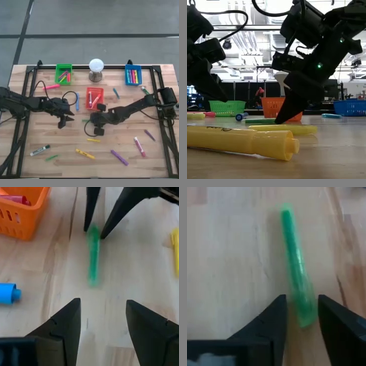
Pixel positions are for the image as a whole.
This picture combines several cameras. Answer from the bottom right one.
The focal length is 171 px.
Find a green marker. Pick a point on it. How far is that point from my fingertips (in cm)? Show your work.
Where the fingertips would meet: pixel (305, 303), depth: about 10.9 cm
Green marker: pixel (295, 265), depth: about 11.8 cm
Ahead = object depth - fingertip depth = 11.8 - 10.9 = 0.9 cm
Right of the fingertips: about -0.6 cm
Down from the fingertips: about -2.5 cm
Total distance = sqrt(ahead^2 + right^2 + down^2) = sqrt(0.9^2 + (-0.6)^2 + (-2.5)^2) = 2.7 cm
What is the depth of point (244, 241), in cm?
12.1
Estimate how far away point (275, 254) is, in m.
0.120
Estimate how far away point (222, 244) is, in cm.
11.8
